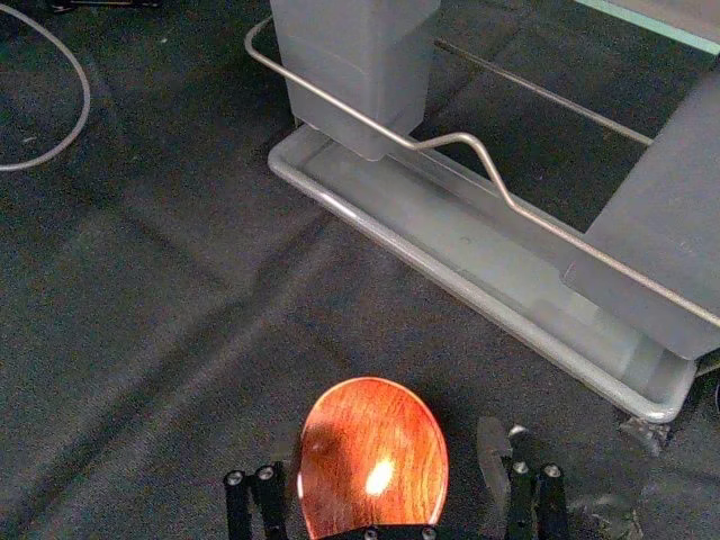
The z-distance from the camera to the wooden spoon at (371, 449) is 17 centimetres.
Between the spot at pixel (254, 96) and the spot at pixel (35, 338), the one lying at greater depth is the spot at pixel (254, 96).
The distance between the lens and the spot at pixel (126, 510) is 18 centimetres.
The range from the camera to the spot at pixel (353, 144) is 21 centimetres.
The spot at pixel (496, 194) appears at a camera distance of 24 centimetres.
